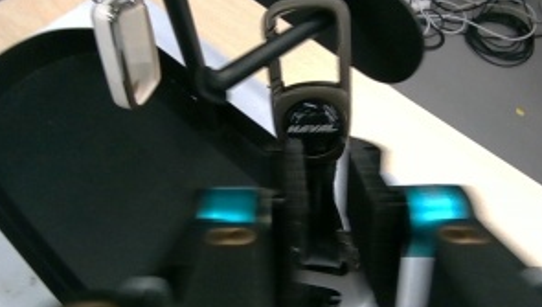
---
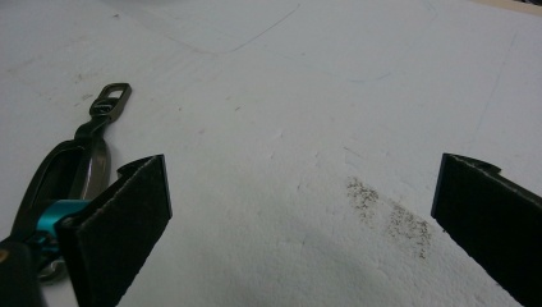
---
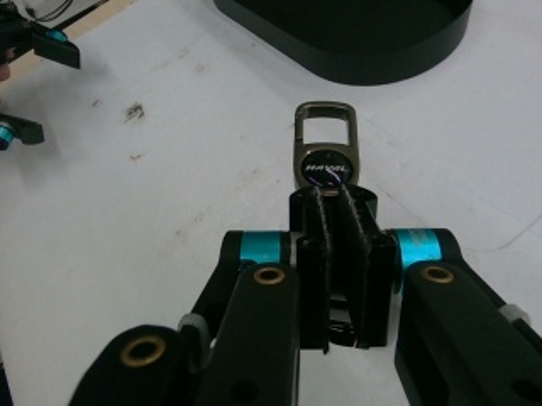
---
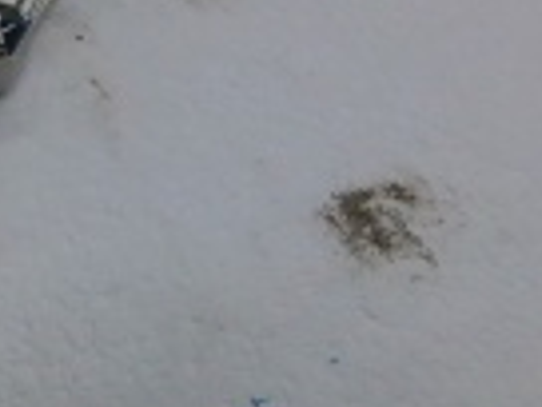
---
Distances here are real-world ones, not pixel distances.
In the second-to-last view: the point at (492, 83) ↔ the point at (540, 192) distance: 92 mm
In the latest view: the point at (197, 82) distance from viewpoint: 193 mm
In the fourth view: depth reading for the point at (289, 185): 182 mm
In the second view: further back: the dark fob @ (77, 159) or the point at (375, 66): the point at (375, 66)
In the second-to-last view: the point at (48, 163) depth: 338 mm
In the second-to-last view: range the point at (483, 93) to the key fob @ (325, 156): 188 mm
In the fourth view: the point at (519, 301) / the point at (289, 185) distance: 51 mm
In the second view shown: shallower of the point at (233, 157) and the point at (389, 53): the point at (233, 157)
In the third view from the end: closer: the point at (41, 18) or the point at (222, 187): the point at (222, 187)
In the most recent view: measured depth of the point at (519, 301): 178 mm
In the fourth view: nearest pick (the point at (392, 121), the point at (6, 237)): the point at (6, 237)
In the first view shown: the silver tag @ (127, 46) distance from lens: 219 mm
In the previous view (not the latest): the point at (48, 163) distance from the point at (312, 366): 289 mm
